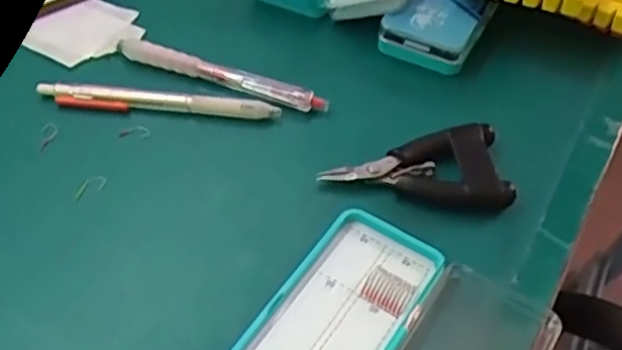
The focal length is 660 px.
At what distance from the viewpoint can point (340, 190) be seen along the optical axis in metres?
0.345

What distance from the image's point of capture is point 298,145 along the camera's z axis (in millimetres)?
377

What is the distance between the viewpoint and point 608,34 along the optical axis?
1.360 ft

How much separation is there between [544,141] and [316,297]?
0.557 ft

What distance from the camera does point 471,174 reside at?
340 mm

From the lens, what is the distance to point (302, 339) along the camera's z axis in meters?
0.286

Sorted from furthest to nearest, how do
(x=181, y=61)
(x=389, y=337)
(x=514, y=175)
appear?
(x=181, y=61), (x=514, y=175), (x=389, y=337)

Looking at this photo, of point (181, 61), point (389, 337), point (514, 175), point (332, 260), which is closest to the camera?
point (389, 337)

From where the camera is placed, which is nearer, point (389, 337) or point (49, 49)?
point (389, 337)

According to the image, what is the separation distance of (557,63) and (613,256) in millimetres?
693

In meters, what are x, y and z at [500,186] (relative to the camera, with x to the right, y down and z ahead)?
(0.097, 0.006, 0.337)

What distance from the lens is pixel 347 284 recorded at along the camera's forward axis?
1.000ft

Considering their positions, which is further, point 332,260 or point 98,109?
point 98,109

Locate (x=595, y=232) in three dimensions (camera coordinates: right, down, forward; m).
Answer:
(0.554, 0.111, 1.278)

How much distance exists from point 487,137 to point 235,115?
14.1cm

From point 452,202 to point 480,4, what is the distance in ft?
0.460

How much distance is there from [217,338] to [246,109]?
137mm

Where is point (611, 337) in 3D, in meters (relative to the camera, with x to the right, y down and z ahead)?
(0.207, 0.112, 0.452)

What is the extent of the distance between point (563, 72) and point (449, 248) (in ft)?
0.585

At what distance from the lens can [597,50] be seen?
42.5 centimetres

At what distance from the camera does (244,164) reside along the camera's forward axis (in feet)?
1.189

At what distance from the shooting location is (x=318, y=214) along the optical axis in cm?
33.8

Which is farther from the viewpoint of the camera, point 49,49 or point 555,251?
point 49,49
